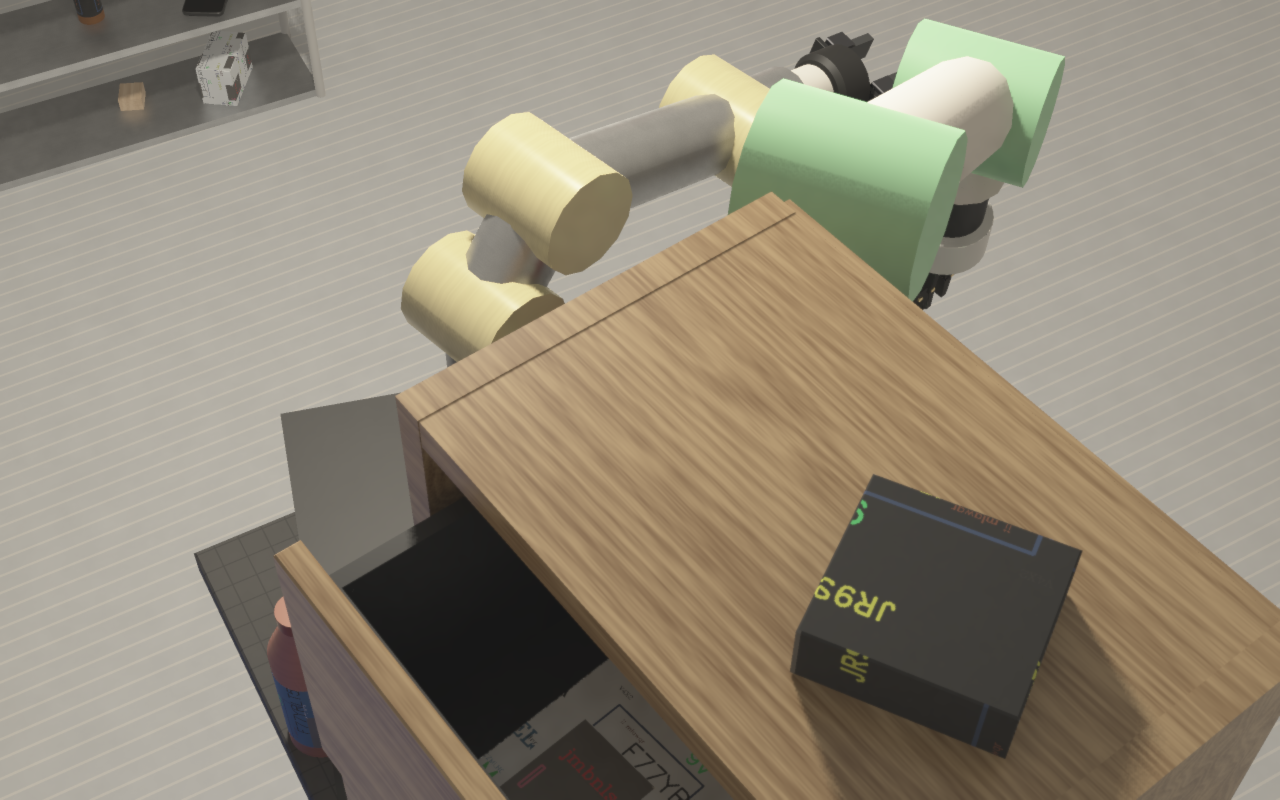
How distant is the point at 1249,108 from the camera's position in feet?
10.32

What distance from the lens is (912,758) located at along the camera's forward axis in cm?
57.5

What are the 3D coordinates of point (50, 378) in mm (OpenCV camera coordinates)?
(-916, -33, 2690)

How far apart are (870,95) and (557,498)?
107.4 centimetres

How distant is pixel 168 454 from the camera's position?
2596mm

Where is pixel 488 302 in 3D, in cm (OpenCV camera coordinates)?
(-11.9, -7.7, 135.9)

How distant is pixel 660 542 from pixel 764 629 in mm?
52

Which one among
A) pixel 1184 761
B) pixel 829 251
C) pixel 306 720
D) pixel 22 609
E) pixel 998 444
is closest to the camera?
pixel 1184 761

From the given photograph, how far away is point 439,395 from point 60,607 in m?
1.91

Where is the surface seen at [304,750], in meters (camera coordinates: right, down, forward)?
(-0.258, 0.269, 1.331)

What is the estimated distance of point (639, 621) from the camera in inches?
23.94

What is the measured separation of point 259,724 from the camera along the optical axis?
7.555 ft

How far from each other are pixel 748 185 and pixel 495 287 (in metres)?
0.48

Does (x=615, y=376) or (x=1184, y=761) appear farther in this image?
(x=615, y=376)

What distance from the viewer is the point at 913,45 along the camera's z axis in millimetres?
1224

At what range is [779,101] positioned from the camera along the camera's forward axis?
92.6 cm

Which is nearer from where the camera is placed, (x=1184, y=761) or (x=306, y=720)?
(x=1184, y=761)

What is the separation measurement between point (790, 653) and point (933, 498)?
0.07 metres

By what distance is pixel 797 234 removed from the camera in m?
0.73

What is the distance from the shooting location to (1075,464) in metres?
0.66

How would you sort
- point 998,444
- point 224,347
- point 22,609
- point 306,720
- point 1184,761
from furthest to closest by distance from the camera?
1. point 224,347
2. point 22,609
3. point 306,720
4. point 998,444
5. point 1184,761

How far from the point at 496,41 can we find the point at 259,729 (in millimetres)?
1475
